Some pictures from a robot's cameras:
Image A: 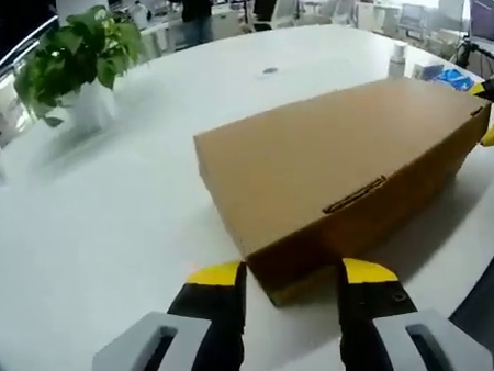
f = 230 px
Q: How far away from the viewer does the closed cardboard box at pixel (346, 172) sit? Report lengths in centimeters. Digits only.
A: 11.4
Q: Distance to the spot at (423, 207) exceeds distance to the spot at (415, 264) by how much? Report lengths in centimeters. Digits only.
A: 3.7
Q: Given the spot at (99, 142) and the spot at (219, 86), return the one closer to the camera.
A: spot at (99, 142)
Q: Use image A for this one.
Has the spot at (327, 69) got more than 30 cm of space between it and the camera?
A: yes
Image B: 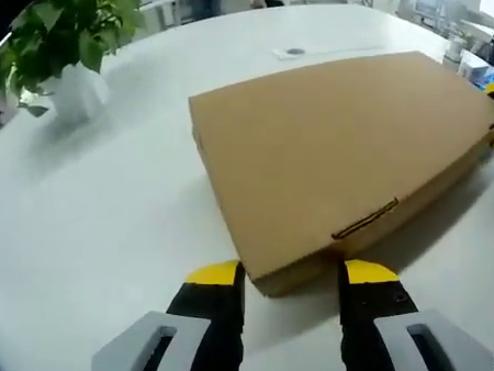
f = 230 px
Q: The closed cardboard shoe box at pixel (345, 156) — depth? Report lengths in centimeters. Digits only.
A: 11.7
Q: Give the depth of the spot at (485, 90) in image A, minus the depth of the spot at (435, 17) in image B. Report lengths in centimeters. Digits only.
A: -210.4
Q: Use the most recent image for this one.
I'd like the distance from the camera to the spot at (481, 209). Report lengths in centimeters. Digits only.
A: 15.4
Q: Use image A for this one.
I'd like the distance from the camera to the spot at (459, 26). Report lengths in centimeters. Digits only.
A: 202.2
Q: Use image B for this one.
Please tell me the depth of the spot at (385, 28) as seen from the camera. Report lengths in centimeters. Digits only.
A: 54.0
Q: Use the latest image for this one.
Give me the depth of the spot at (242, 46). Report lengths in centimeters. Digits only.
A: 47.8
